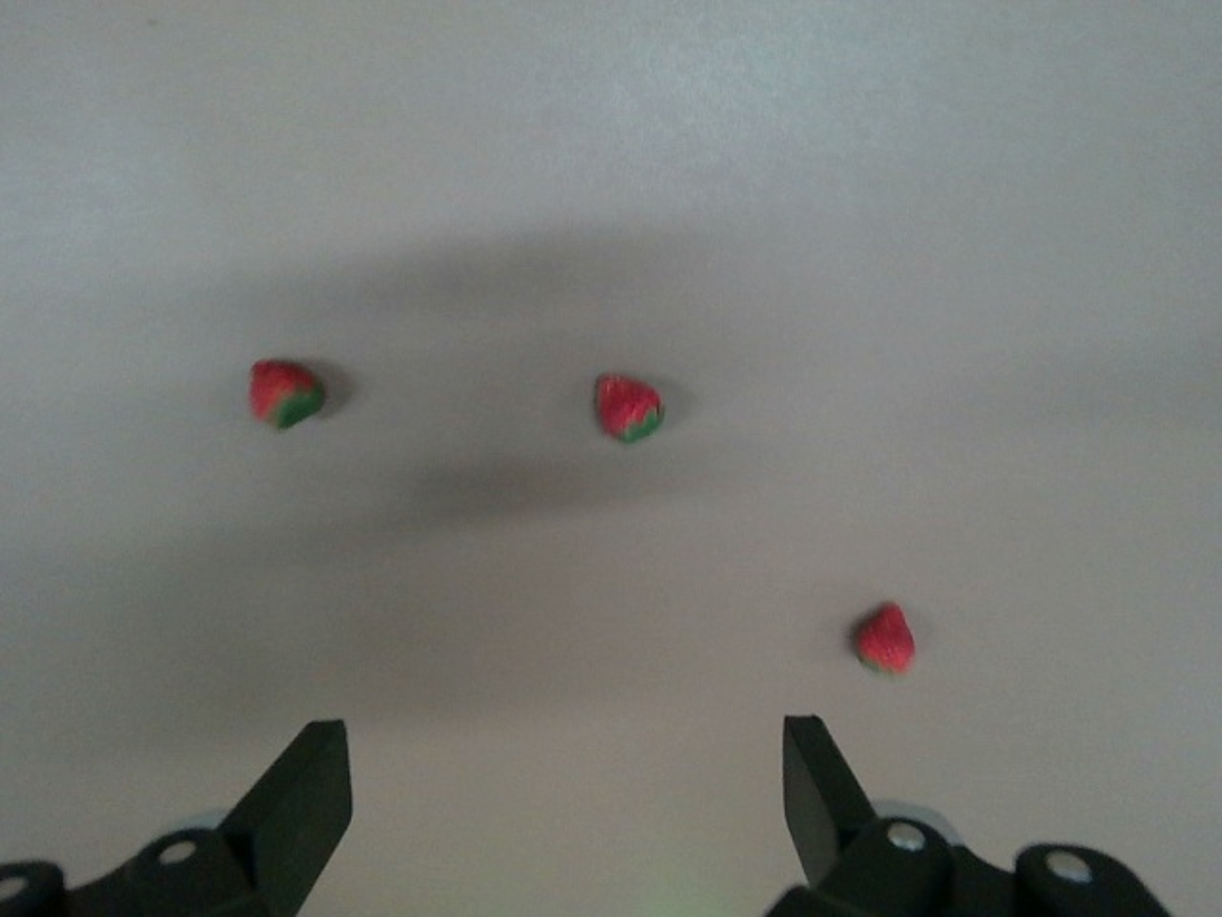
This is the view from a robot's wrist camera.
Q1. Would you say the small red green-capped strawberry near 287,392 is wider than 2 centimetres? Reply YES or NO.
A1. YES

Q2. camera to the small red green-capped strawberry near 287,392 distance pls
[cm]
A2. 36.4

